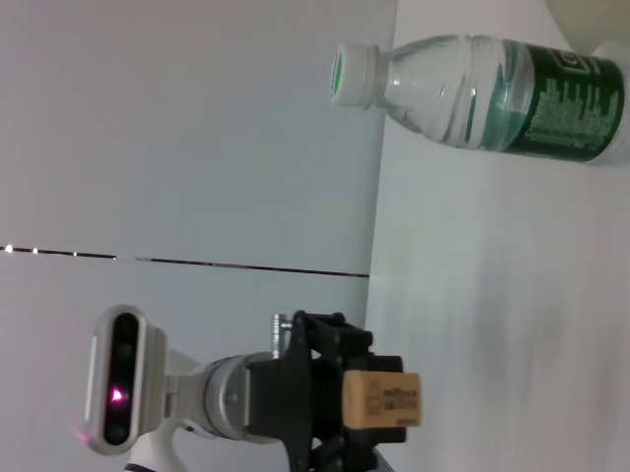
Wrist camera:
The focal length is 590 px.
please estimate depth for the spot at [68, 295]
74.2cm.
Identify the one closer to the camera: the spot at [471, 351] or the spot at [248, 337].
The spot at [471, 351].
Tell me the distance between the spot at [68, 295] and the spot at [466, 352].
49.1cm.
